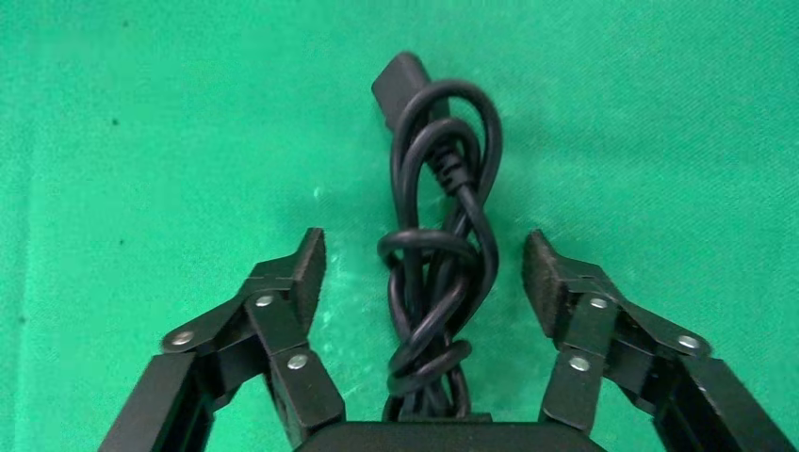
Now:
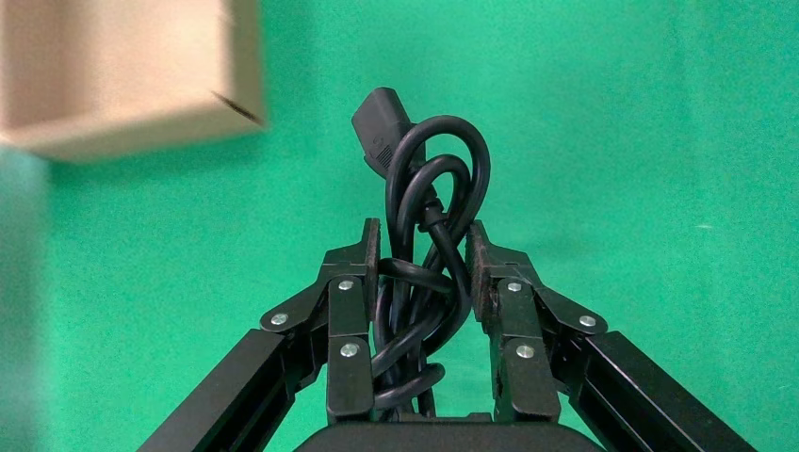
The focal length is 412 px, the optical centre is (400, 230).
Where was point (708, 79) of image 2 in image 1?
out of view
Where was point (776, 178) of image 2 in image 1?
out of view
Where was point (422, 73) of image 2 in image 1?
out of view
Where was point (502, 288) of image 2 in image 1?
on the gripper
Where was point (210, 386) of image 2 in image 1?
on the gripper
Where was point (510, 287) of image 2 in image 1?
on the gripper
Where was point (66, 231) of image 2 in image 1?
out of view
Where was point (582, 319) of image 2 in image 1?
on the gripper
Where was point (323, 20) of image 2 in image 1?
out of view
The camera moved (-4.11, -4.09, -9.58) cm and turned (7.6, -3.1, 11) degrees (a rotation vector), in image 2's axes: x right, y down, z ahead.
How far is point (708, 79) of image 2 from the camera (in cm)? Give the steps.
Match in image 1: out of view, so can't triangulate
Depth by eye ≈ 26.9 cm
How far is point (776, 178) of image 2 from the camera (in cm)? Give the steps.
Match in image 1: out of view, so can't triangulate
Depth by eye ≈ 25.9 cm
